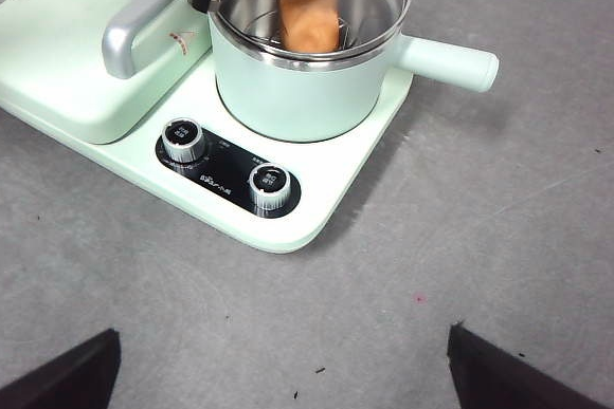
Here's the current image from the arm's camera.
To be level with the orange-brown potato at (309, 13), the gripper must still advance 12.1 inches.
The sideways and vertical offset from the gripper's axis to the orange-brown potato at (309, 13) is 0.8 inches to the right and 3.7 inches up.
